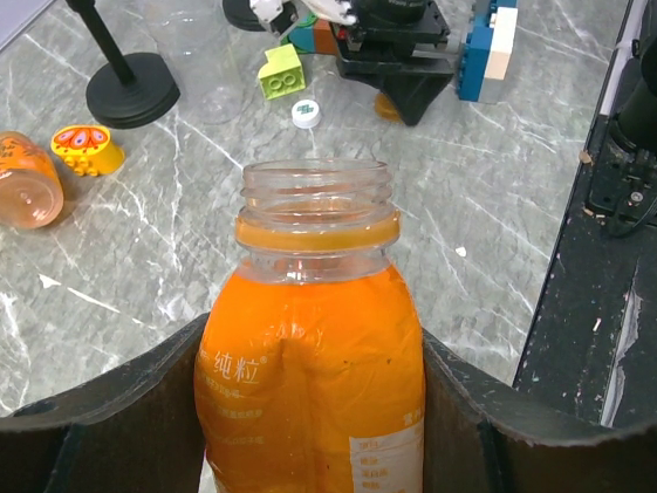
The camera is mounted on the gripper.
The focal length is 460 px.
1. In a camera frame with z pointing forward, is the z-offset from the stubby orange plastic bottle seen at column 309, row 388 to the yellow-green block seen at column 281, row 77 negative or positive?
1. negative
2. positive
2
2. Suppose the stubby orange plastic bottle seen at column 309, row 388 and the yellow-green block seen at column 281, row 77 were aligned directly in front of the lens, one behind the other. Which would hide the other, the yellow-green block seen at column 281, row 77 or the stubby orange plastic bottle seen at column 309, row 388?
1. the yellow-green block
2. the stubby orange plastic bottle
2
